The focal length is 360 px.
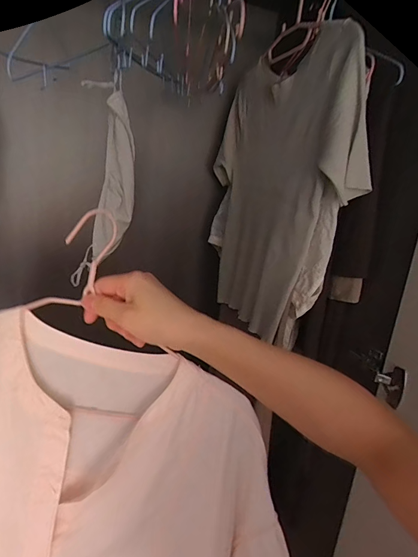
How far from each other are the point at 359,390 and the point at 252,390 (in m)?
0.108

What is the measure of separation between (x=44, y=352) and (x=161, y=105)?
27.84 inches

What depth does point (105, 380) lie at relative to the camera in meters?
0.400

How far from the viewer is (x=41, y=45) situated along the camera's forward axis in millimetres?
801

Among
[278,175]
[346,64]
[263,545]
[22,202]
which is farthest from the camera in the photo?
[22,202]

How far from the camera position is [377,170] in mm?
573

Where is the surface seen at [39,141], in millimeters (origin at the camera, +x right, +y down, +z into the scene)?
(-413, -333, 878)

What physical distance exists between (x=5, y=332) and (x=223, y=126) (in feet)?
2.374

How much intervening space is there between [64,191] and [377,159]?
72.7 centimetres

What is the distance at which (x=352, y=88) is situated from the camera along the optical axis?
21.04 inches

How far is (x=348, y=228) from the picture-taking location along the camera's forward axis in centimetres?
64.3

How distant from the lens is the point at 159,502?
1.259 feet

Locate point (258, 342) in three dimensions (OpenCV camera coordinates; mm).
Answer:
(51, 67, 373)

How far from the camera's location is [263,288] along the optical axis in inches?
28.66

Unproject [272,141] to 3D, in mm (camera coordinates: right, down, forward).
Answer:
(128, -277, 728)

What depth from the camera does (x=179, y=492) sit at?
0.387m

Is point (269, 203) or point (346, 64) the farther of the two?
point (269, 203)

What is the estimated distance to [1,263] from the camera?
926 millimetres

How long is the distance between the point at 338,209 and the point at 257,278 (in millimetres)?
230

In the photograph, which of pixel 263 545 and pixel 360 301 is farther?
pixel 360 301

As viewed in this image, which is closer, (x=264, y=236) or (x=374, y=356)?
(x=374, y=356)

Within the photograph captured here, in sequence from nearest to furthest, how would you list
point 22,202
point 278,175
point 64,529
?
point 64,529 < point 278,175 < point 22,202

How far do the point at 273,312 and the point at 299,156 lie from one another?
290 mm
